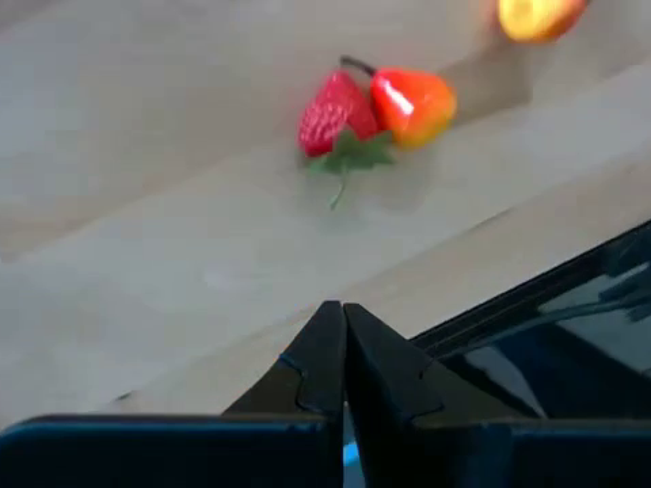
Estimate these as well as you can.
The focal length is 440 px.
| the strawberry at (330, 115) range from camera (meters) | 0.164 |
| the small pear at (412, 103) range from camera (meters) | 0.172 |
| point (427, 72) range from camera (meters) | 0.193 |
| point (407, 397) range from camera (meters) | 0.062 |
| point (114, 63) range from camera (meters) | 0.159 |
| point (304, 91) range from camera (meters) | 0.182 |
